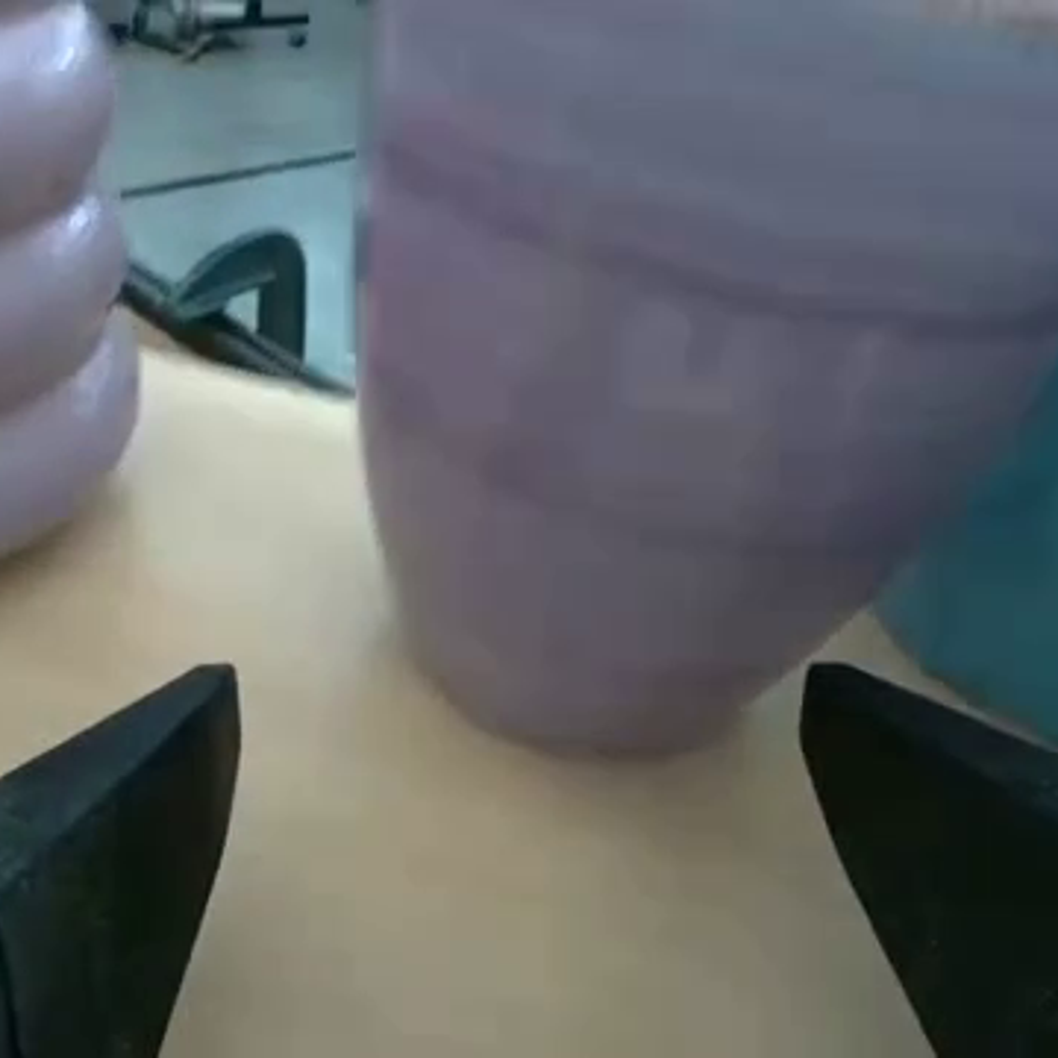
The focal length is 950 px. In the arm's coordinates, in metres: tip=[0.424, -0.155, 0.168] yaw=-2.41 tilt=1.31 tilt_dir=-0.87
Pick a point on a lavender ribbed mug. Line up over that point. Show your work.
Lavender ribbed mug: at (739, 263)
Going straight down, the gripper lands at: (494, 867)
Error right in the picture ≈ 0.010 m
Error up in the picture ≈ 0.006 m
Picture right, in the arm's axes = (cos(yaw), sin(yaw)) = (cos(-2.41), sin(-2.41)) = (-0.744, -0.668)
Picture up, in the arm's axes = (-sin(yaw), cos(yaw)) = (0.668, -0.744)
Move = error right × picture right + error up × picture up = 0.010 × (-0.744, -0.668) + 0.006 × (0.668, -0.744) = (-0.003, -0.011) m
Target = tip + move = (0.424, -0.155) + (-0.003, -0.011) = (0.421, -0.166) m
Length of the move = √((-0.003)² + (-0.011)²) = 0.011 m
Lined up to begin with (within 0.02 m)? 0.011 < 0.02, so yes
